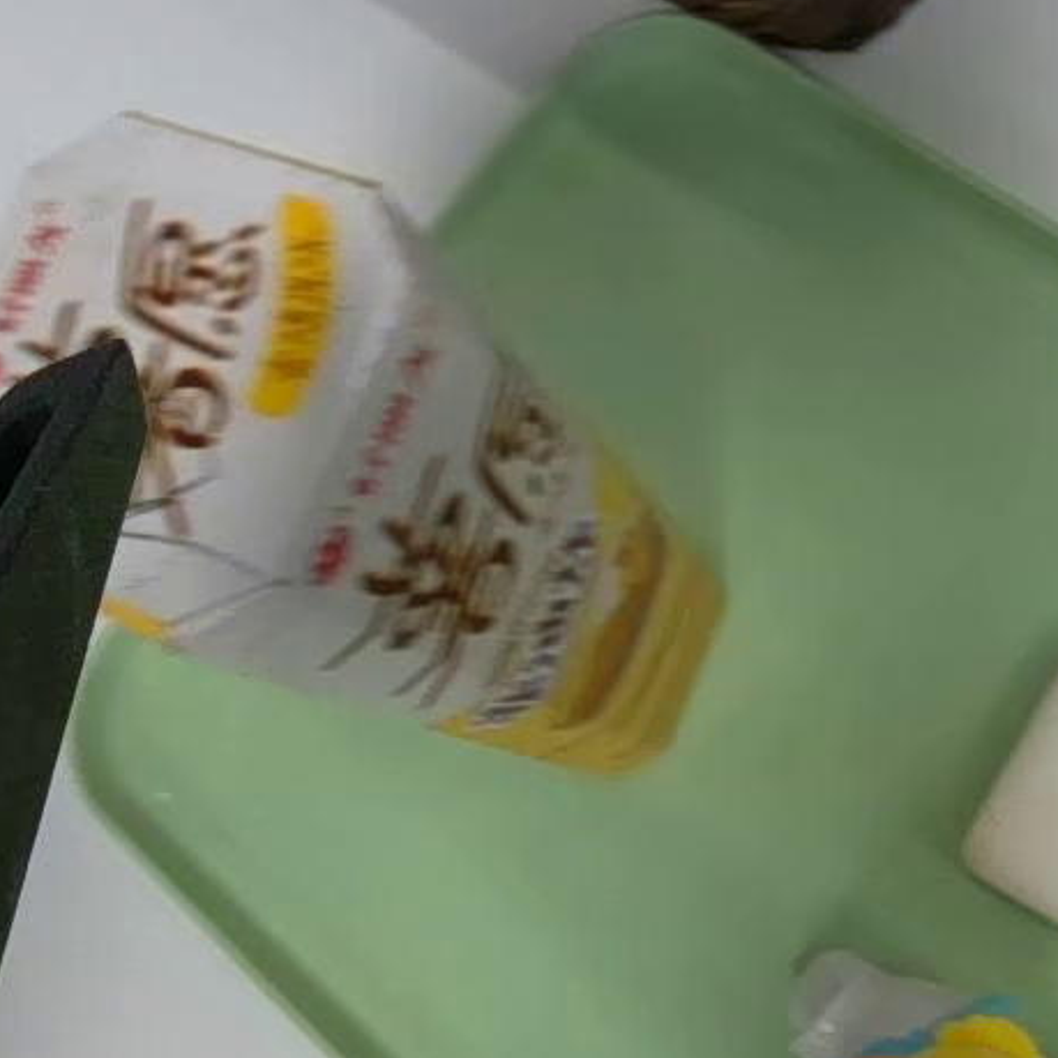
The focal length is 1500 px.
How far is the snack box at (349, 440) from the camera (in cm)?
18.5
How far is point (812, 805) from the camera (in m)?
0.354
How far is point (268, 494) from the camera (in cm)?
17.3
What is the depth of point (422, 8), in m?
0.443
